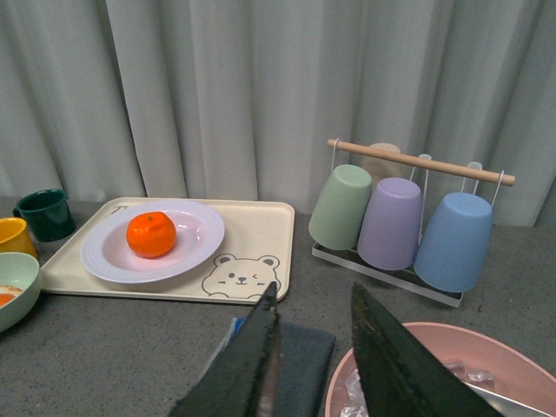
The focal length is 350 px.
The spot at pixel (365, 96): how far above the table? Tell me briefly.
It's 0.220 m up.

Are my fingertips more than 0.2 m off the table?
yes

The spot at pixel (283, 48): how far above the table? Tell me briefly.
It's 0.298 m up.

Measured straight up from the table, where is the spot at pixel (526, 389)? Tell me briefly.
Its height is 0.080 m.

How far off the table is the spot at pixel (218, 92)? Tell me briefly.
It's 0.235 m up.

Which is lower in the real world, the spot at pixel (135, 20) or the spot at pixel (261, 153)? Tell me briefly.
It's the spot at pixel (261, 153).

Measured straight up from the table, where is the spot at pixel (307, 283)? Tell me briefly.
Its height is 0.000 m.

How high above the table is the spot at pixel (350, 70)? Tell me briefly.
Its height is 0.266 m.

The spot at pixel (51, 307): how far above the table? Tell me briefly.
Its height is 0.000 m.

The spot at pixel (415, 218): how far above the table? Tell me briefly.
It's 0.129 m up.

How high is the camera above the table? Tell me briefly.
The camera is at 0.354 m.

